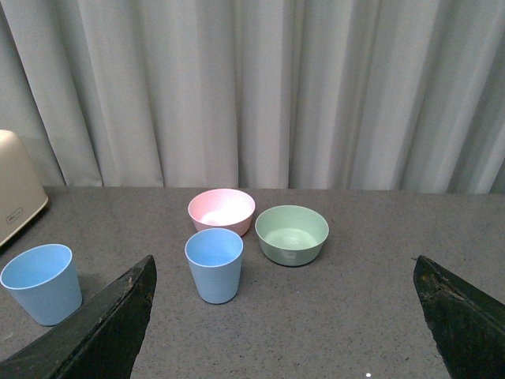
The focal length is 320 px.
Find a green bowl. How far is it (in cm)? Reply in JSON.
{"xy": [292, 232], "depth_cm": 56.2}
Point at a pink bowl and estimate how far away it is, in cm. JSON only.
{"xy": [226, 208], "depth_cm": 61.7}
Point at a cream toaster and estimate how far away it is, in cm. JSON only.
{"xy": [24, 197], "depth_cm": 57.1}
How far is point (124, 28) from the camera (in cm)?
53.9
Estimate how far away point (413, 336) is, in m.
0.39
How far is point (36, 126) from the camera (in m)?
0.65
